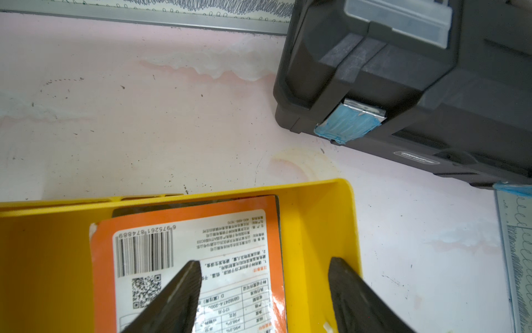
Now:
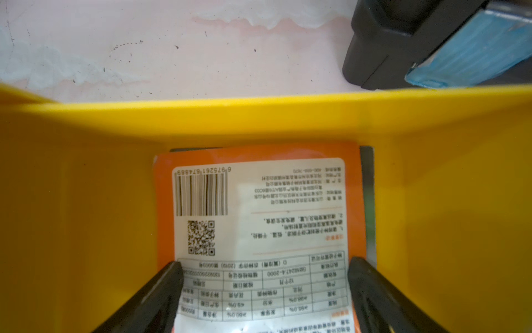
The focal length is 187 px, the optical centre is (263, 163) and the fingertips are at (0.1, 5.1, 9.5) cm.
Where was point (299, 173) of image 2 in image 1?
[232, 223]
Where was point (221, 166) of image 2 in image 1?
[166, 225]
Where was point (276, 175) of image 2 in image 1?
[214, 227]
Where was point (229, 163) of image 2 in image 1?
[173, 221]
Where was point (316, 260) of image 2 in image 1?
[247, 289]
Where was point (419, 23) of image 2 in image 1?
[312, 102]
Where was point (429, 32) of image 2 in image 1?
[318, 109]
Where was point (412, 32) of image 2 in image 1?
[309, 107]
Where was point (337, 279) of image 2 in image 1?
[263, 300]
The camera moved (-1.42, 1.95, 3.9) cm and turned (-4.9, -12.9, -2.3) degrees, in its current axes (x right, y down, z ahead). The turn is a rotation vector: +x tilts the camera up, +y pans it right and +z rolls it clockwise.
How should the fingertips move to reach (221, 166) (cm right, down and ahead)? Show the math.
Same point in image 1: (166, 225)
Lens distortion: small, but non-square pixels can throw off triangulation
Depth ≈ 9.6 cm
Right of the camera = (x - centre x) * depth / focal length = (221 - 263) * 9.6 / 187 = -2.2 cm
Down from the camera = (y - centre y) * depth / focal length = (166 - 163) * 9.6 / 187 = 0.2 cm
From the fingertips = (right, down, depth) - fingertips = (-2.2, 0.2, 9.6) - (0.1, 5.1, 9.5) = (-2.3, -4.9, 0.1) cm
Between the fingers? no
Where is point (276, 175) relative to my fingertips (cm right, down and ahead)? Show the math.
Same point in image 1: (214, 227)
Lens distortion: small, but non-square pixels can throw off triangulation
Depth ≈ 9.6 cm
Right of the camera = (x - centre x) * depth / focal length = (276 - 263) * 9.6 / 187 = 0.7 cm
Down from the camera = (y - centre y) * depth / focal length = (175 - 163) * 9.6 / 187 = 0.6 cm
From the fingertips = (right, down, depth) - fingertips = (0.7, 0.6, 9.6) - (0.1, 5.1, 9.5) = (0.6, -4.5, 0.1) cm
Between the fingers? no
